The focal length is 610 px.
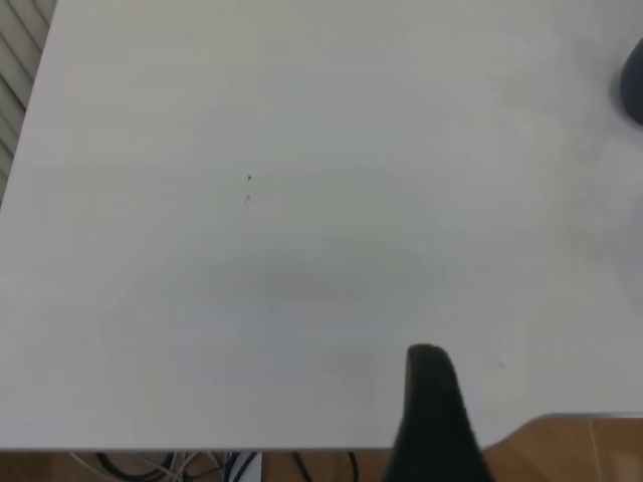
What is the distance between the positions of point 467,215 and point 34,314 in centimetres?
36.4

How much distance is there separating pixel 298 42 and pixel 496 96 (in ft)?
0.66

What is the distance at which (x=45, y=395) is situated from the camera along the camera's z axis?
18.41 inches

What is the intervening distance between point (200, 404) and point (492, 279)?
24.9 centimetres

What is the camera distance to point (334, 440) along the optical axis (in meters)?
0.45

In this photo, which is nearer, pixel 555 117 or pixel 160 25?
pixel 555 117

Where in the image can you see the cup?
(633, 86)

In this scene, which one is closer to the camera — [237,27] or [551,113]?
[551,113]

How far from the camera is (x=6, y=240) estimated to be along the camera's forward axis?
0.53m

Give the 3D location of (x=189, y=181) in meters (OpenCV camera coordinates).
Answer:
(-0.124, -0.060, 0.549)

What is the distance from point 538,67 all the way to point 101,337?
1.519 ft

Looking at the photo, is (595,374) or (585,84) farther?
(585,84)

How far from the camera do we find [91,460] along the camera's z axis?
4.591 feet

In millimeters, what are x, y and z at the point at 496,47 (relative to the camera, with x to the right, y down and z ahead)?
(165, -197, 608)

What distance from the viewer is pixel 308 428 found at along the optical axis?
0.45m

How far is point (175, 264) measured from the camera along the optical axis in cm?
51.3

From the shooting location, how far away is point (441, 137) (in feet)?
1.85

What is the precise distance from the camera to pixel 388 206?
53.2 centimetres
